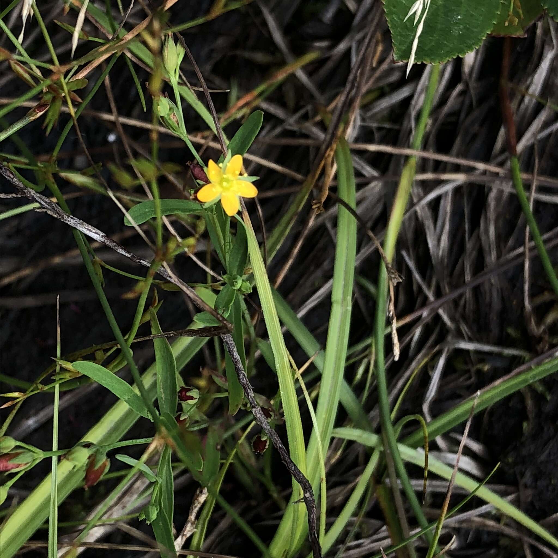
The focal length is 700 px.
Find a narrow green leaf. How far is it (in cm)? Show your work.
Location: (285, 391)
Endpoints: (250, 224), (299, 538)
Size in pixels = sqrt((299 - 250)**2 + (538 - 224)**2) = 318 px
Real size ~ 4.1 cm
Distance from the camera = focal length * real size / size in pixels = 700 * 4.1 / 318 = 9.0 cm
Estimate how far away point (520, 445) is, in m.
0.113
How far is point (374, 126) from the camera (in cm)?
12.0
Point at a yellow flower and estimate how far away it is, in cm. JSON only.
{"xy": [226, 185], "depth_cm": 7.6}
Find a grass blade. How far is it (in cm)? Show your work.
Location: (334, 337)
Endpoints: (292, 554), (345, 142)
Size in pixels = sqrt((345 - 292)**2 + (554 - 142)**2) = 415 px
Real size ~ 6.1 cm
Distance from the camera = focal length * real size / size in pixels = 700 * 6.1 / 415 = 10.3 cm
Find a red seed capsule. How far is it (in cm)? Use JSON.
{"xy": [95, 471], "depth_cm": 7.8}
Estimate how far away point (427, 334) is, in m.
0.119
